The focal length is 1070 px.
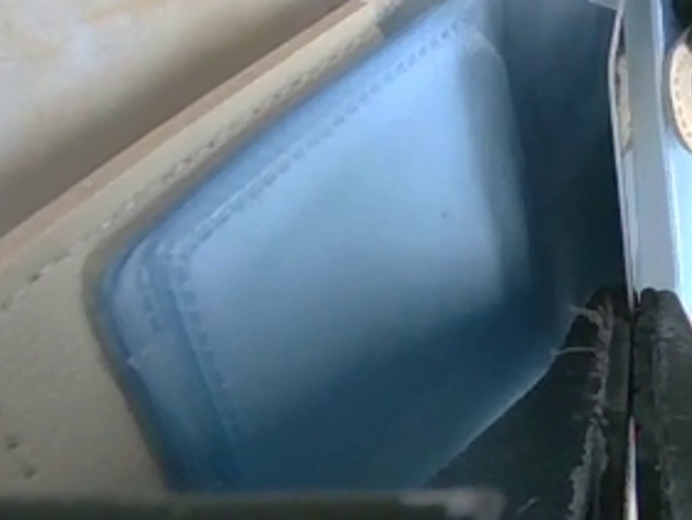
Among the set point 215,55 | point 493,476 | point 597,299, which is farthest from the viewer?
point 597,299

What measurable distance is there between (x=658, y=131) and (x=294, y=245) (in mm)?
83

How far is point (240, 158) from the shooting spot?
10.8 cm

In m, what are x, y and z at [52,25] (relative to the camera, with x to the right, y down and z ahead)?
(-0.024, -0.020, 0.097)

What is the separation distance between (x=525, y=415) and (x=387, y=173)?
0.116ft

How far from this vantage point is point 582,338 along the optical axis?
0.397 feet

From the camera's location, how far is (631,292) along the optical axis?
144mm

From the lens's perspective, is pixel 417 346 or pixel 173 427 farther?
pixel 417 346

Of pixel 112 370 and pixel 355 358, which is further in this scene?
pixel 355 358

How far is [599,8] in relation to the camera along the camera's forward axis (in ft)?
0.510

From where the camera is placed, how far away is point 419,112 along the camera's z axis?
0.414 ft

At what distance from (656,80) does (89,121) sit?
10.1 centimetres

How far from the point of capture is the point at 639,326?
0.125m

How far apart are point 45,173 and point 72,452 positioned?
23mm

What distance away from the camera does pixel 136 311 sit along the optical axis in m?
0.099

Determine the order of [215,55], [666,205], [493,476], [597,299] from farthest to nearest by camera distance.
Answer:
[666,205], [597,299], [215,55], [493,476]

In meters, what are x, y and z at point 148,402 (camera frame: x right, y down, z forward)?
(-0.016, 0.012, 0.101)

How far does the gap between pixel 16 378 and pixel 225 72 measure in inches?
1.43

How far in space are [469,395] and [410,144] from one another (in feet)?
0.110

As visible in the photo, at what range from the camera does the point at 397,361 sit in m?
0.125

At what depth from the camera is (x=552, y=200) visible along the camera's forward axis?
15.0cm

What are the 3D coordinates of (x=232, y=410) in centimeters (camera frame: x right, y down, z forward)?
(-1.0, 1.4, 10.8)

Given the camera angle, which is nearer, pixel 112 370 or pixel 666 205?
pixel 112 370
